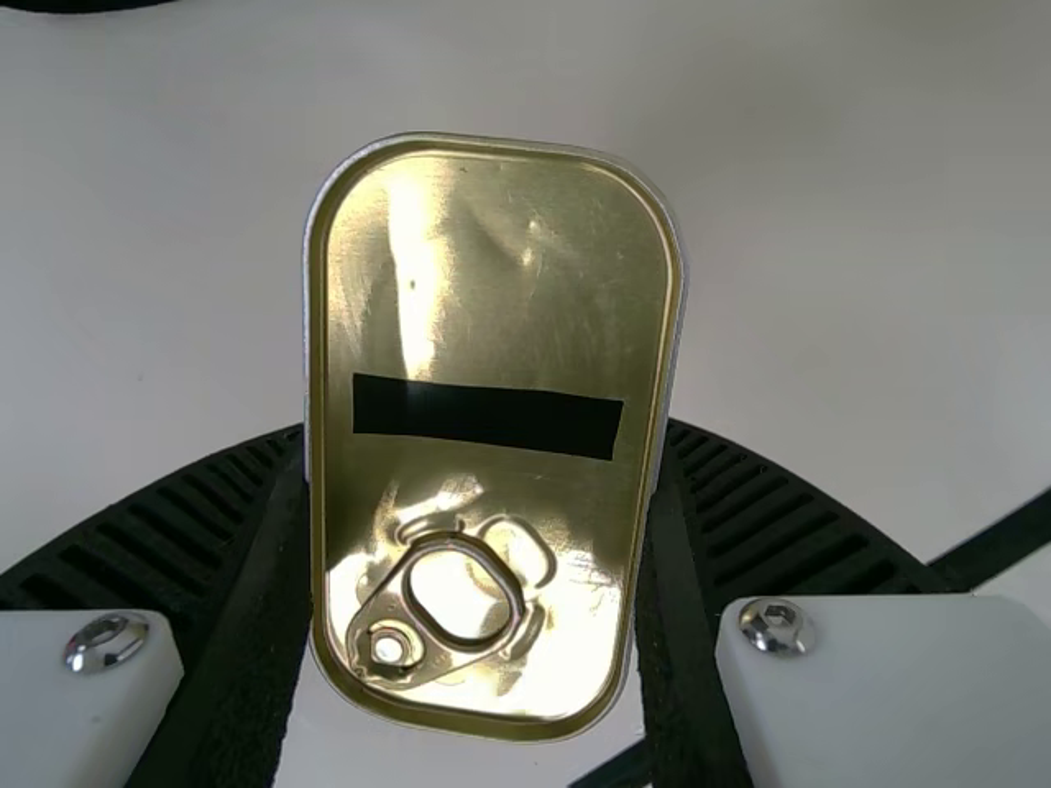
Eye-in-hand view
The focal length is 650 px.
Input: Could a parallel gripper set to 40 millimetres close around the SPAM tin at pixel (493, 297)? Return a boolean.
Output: False
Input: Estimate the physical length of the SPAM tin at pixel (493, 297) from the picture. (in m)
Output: About 0.092 metres.
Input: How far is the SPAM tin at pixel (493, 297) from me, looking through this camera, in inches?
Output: About 3.7 inches.
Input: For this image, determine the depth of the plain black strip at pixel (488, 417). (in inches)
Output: About 3.8 inches.
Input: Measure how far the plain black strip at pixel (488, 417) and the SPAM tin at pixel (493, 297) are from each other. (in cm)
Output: About 1.8 centimetres.
